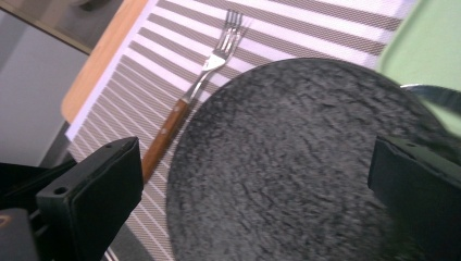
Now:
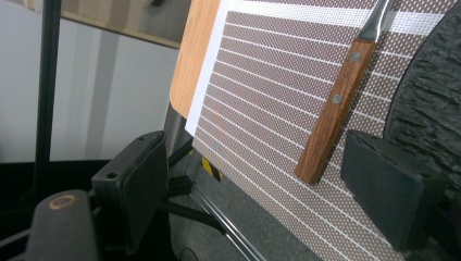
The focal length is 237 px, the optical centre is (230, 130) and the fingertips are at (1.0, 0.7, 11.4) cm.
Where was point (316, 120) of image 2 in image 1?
[152, 141]
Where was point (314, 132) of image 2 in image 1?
[148, 149]
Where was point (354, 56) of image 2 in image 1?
[177, 108]
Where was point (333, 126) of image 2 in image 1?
[158, 147]
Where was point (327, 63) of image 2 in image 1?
[166, 107]
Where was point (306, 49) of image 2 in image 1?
[159, 95]
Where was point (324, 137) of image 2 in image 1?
[153, 153]
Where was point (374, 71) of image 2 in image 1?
[187, 119]
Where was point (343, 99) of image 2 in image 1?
[166, 132]
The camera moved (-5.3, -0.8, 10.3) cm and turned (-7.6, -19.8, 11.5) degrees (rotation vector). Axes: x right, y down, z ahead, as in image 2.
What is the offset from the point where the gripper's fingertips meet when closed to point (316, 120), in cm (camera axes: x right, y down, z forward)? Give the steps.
Match in image 1: (152, 141)
Lens distortion: small
Without the rotation = (152, 141) rotated by (7.6, 19.8, -11.5) degrees = (237, 116)
Disparity in x = 237 - 316 = -79 px
Pixels from centre = 237 - 230 = 7 px
Depth = (focal length * move right - pixels from centre * move ahead) / disparity = (237 * (-5.3) - 7 * 10.3) / (-79) = (-1256.1 - 72.1) / (-79) = -1328.2 / (-79) = 16.8 cm
Right of the camera = (x - centre x) * depth / focal length = (316 - 230) * 16.8 / 237 = 6.1 cm
Down from the camera = (y - centre y) * depth / focal length = (120 - 130) * 16.8 / 237 = -0.7 cm
Offset = (right, down, depth) - fingertips = (6.1, -0.7, 16.8) - (1.0, 0.7, 11.4) = (5.1, -1.4, 5.4) cm
Would the fingertips close on that exact spot? no
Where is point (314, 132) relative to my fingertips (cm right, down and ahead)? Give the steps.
Match in image 1: (148, 149)
Lens distortion: small
Without the rotation = (148, 149) rotated by (7.6, 19.8, -11.5) degrees = (235, 124)
Disparity in x = 235 - 314 = -79 px
Pixels from centre = 235 - 230 = 5 px
Depth = (focal length * move right - pixels from centre * move ahead) / disparity = (237 * (-5.3) - 5 * 10.3) / (-79) = (-1256.1 - 51.5) / (-79) = -1307.6 / (-79) = 16.6 cm
Right of the camera = (x - centre x) * depth / focal length = (314 - 230) * 16.6 / 237 = 5.9 cm
Down from the camera = (y - centre y) * depth / focal length = (132 - 130) * 16.6 / 237 = 0.1 cm
Offset = (right, down, depth) - fingertips = (5.9, 0.1, 16.6) - (1.0, 0.7, 11.4) = (4.9, -0.6, 5.2) cm
Would the fingertips close on that exact spot? no
